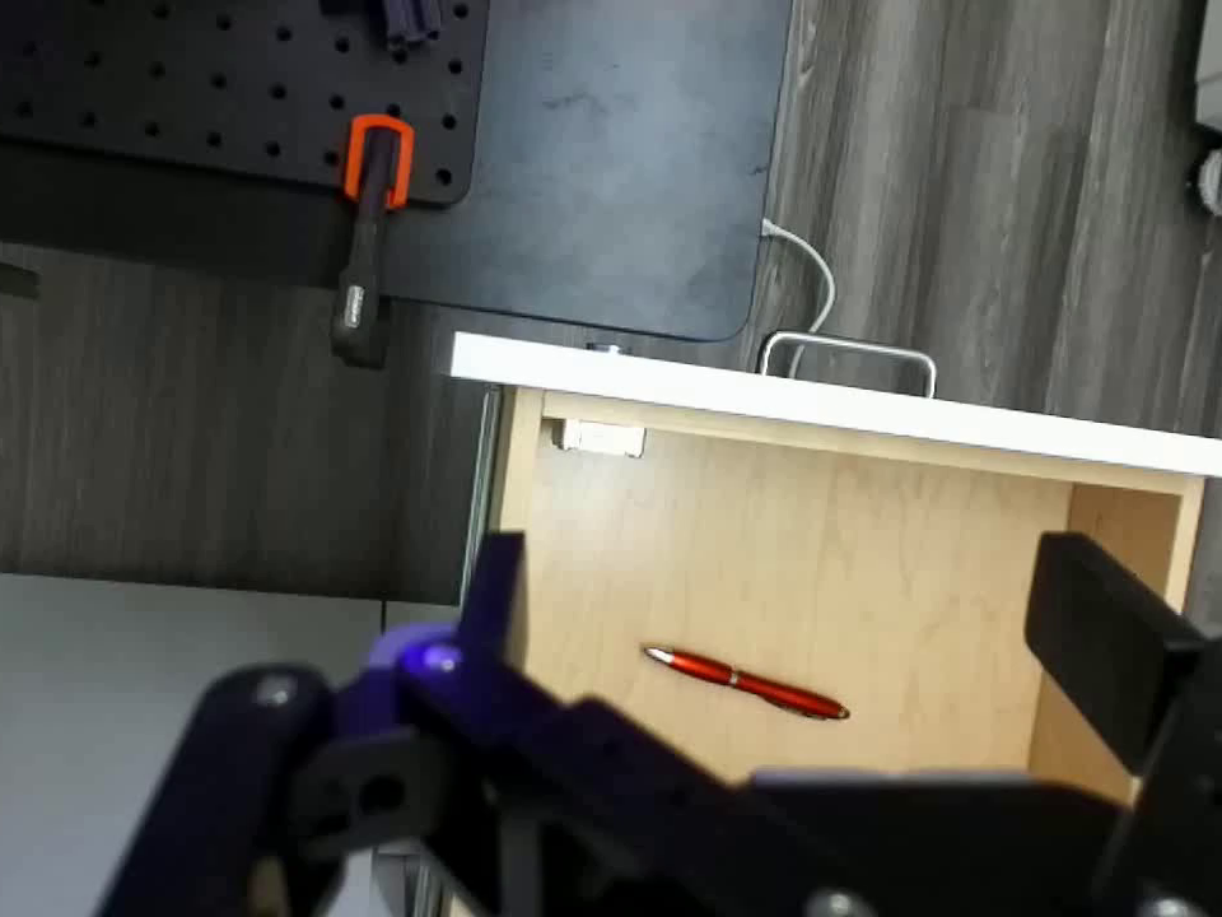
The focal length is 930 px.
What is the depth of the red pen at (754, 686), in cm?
55.8
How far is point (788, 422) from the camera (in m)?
0.446
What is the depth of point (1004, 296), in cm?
131.5
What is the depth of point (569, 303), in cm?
46.8
